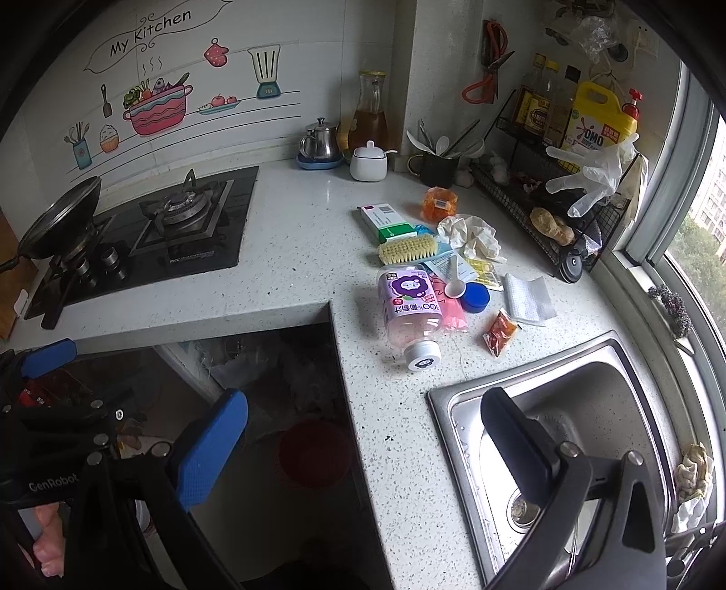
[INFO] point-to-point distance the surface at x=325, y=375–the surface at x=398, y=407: 48 cm
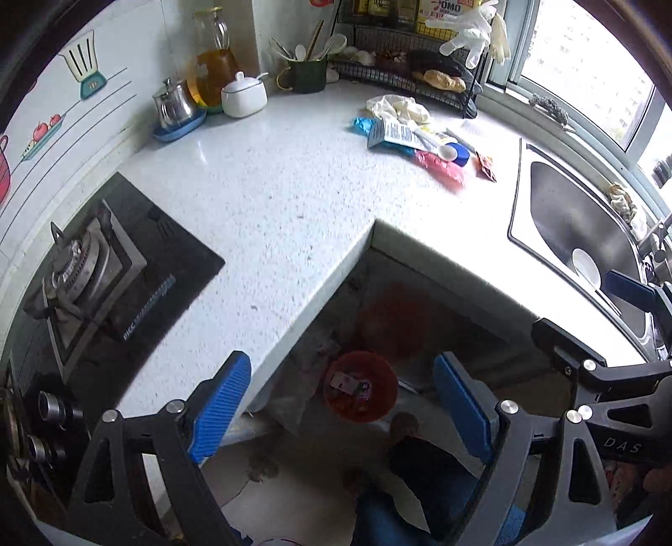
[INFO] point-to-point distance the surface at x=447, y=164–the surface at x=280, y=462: 99 cm
